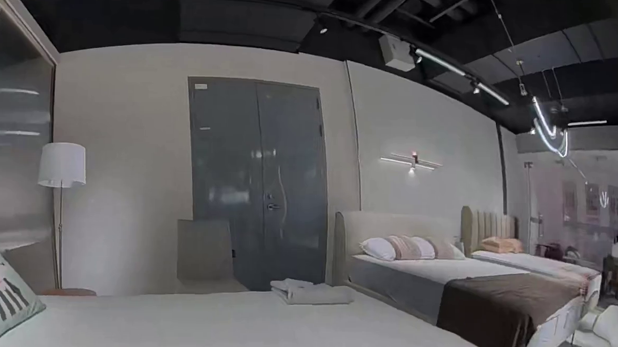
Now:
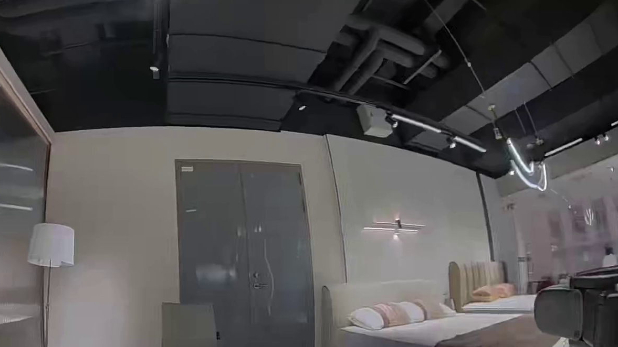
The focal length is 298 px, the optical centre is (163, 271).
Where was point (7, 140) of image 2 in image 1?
[10, 64]
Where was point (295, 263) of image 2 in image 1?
[310, 187]
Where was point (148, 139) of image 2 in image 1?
[159, 56]
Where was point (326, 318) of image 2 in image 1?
[339, 244]
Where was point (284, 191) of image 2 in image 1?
[301, 114]
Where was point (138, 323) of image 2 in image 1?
[151, 242]
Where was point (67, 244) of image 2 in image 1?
[78, 162]
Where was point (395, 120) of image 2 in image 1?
[418, 55]
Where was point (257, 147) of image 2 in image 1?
[274, 67]
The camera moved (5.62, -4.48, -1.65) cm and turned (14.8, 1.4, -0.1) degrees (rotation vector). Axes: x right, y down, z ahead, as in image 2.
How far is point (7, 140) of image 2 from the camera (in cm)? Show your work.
In image 1: (10, 64)
Lens distortion: too large to triangulate
Depth by eye ~ 207.4 cm
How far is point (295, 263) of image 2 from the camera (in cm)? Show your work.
In image 1: (310, 187)
Lens distortion: too large to triangulate
Depth by eye ~ 299.2 cm
